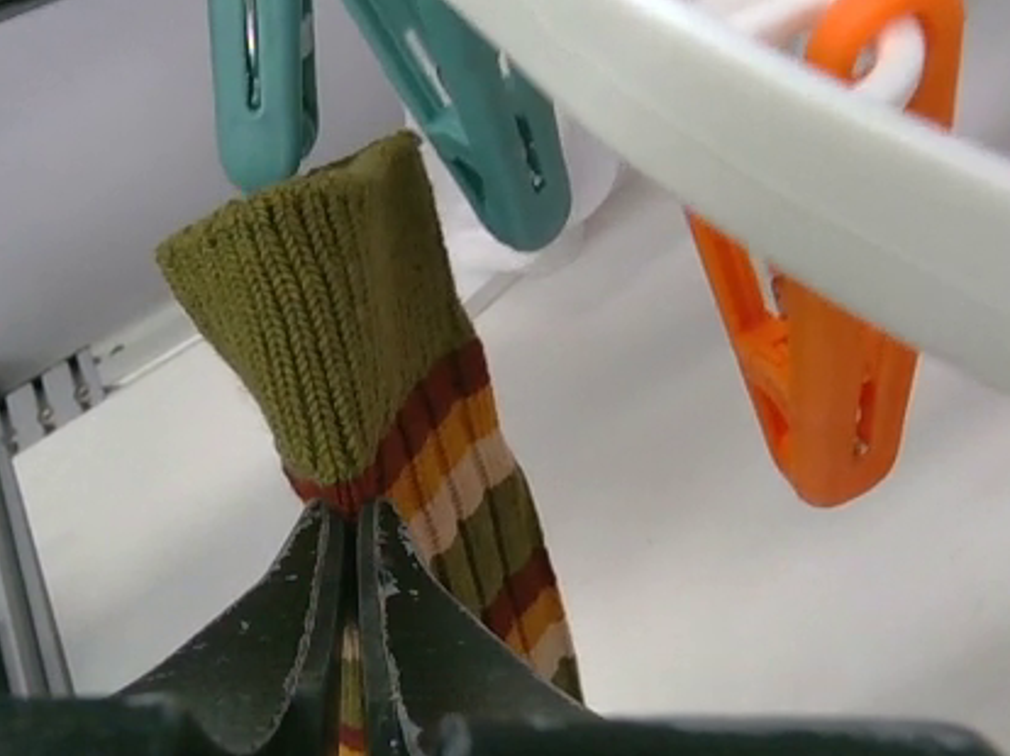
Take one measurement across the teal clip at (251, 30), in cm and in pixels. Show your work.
Actual size ≈ 1.6 cm
Endpoints: (211, 33), (311, 28)
Size in pixels = √((311 − 211)² + (33 − 28)²) = 100 px
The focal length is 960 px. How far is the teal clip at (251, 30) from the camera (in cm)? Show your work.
Distance from the camera = focal length × actual size / size in pixels = 960 × 1.6 / 100 = 15.4 cm
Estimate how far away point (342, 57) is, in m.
0.62
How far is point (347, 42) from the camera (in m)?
0.61
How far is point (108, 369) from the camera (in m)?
0.65
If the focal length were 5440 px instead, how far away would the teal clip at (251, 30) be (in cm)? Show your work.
Distance from the camera = focal length × actual size / size in pixels = 5440 × 1.6 / 100 = 87.0 cm
